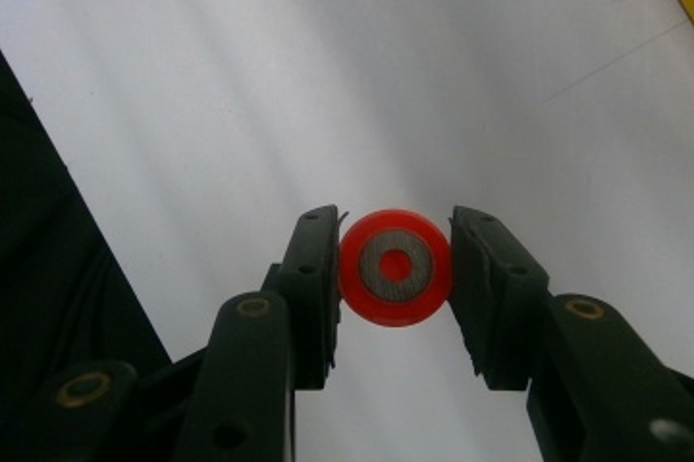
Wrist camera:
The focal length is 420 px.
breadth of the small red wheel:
2.3 centimeters.
